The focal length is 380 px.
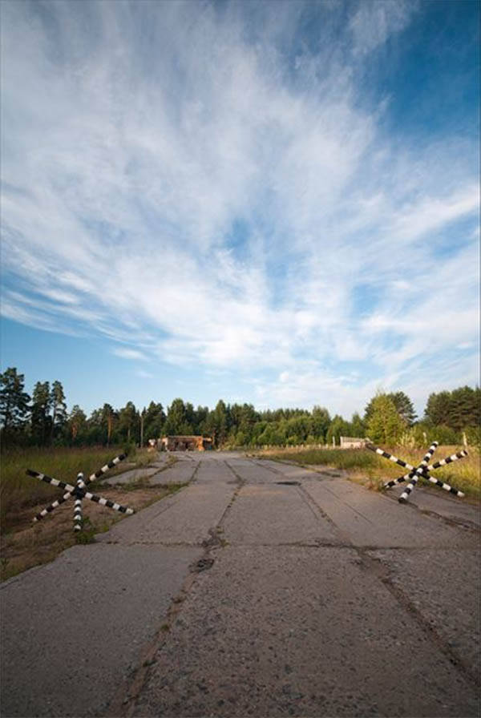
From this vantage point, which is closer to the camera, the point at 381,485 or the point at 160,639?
the point at 160,639

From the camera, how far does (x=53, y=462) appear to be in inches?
417

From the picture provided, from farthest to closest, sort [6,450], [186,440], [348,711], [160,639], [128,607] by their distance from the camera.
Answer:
1. [186,440]
2. [6,450]
3. [128,607]
4. [160,639]
5. [348,711]

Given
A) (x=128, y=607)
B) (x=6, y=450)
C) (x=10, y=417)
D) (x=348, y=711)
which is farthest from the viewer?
(x=10, y=417)

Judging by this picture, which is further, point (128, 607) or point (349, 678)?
point (128, 607)

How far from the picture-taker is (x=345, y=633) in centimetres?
202

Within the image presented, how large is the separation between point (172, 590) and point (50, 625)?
2.54 feet

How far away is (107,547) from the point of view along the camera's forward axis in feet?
12.7

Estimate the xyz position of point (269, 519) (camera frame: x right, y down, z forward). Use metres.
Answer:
(0.39, 2.16, 5.08)

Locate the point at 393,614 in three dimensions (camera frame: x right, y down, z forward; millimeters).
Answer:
(910, 1521, 2256)

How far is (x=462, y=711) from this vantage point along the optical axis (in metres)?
1.46

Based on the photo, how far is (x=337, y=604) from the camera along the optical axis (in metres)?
2.39

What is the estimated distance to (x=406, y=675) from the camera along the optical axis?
1.66 m

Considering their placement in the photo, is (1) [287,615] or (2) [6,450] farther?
(2) [6,450]

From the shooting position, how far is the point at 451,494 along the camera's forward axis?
292 inches

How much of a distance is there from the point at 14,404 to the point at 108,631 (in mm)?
56039

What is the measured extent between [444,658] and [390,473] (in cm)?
960

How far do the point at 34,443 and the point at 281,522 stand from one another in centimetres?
1345

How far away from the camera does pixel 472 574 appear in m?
2.93

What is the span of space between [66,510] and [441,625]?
6.35 m

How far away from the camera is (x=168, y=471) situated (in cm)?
1433

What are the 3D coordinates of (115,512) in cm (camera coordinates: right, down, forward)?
(-201, 248, 611)

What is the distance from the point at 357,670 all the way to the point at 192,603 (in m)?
1.12
